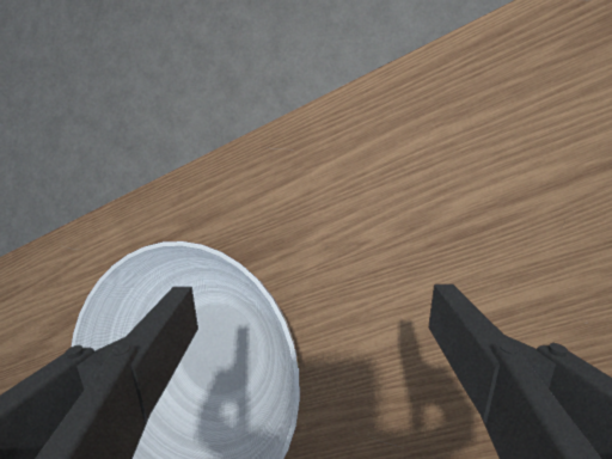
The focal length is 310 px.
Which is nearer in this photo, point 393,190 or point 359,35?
point 393,190

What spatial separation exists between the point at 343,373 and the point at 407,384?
49 millimetres

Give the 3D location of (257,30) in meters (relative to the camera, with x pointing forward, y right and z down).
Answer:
(0.975, -0.153, -0.629)

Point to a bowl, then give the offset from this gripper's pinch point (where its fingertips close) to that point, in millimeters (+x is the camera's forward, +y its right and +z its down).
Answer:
(222, 361), offset (131, -77, 81)

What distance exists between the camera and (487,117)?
0.235 m

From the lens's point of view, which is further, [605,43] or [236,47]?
[236,47]

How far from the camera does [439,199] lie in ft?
0.787

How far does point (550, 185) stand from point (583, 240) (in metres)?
0.043

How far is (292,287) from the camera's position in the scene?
0.874 ft

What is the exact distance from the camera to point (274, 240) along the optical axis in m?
0.273

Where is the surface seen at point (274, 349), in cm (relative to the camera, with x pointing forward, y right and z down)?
(25.5, -2.6, 9.9)

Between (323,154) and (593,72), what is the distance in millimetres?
200

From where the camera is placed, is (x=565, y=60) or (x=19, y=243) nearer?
(x=565, y=60)

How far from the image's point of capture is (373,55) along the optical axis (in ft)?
2.866

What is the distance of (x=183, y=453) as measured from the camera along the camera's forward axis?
0.817 ft

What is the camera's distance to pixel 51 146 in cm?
117.4

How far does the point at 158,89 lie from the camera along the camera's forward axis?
1.061 metres

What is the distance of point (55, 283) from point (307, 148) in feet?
1.018
